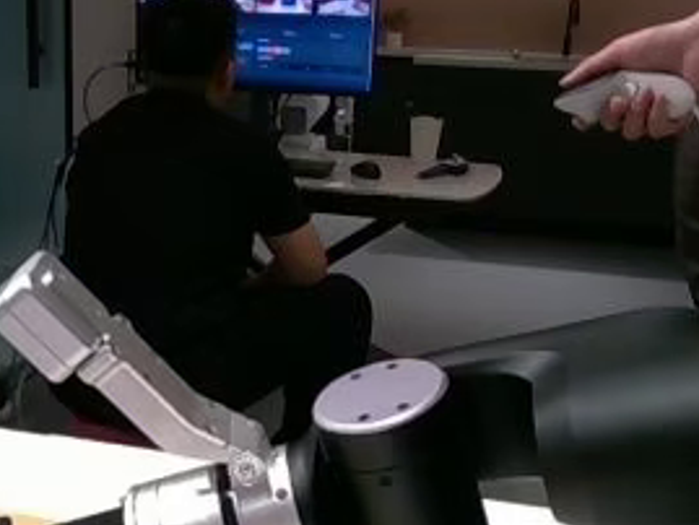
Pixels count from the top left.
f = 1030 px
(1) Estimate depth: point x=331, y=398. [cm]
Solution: It's about 44.5 centimeters away.
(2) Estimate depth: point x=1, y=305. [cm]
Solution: It's about 39.2 centimeters away.
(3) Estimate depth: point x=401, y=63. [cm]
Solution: It's about 465.0 centimeters away.
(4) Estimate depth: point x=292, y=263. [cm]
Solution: It's about 180.9 centimeters away.
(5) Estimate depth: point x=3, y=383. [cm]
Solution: It's about 273.6 centimeters away.
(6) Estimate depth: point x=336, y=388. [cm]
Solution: It's about 45.1 centimeters away.
